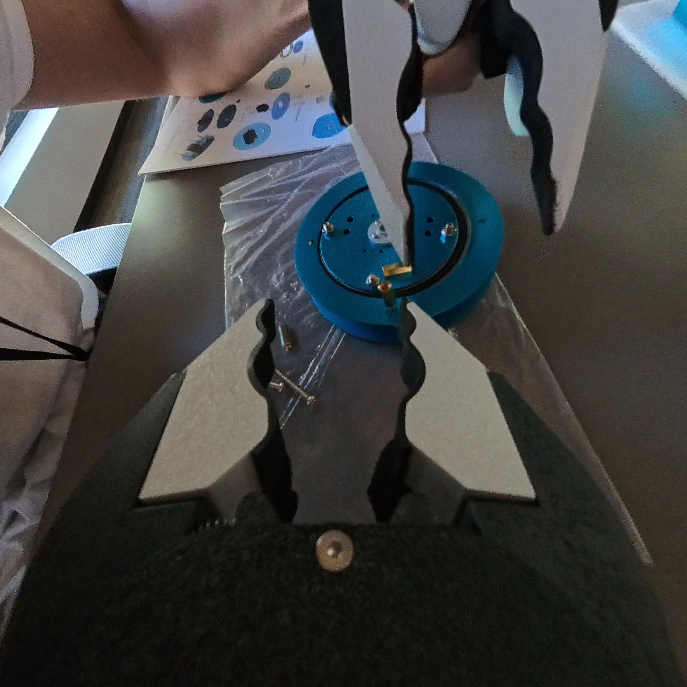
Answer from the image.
- Between the spot at (34, 298) and the spot at (470, 262), how far is it?
A: 34 in B: 16 in
- B
- Along the viewing direction, how far away is the spot at (470, 262)?
A: 13 in B: 6 in
- B
- Tell me how far into the scene the spot at (514, 204) sits, measured from the camera.
A: 8 in B: 5 in
- A
- is the spot at (647, 339) nearer to camera compared to the spot at (273, 284)
A: Yes B: No
- A
- Which is farther away in this picture, the spot at (34, 298) or the spot at (384, 513)?
A: the spot at (384, 513) B: the spot at (34, 298)
- B
- Tell me the distance from the viewpoint to the spot at (649, 217).
A: 2 in B: 4 in C: 7 in
- C
- Please compute the straight-line distance between the spot at (514, 204) and the spot at (273, 284).
A: 22 in B: 12 in C: 41 in D: 7 in
- D
- Please give distance of the spot at (647, 339) from the spot at (384, 513). Roughly is fine.
- 6 in
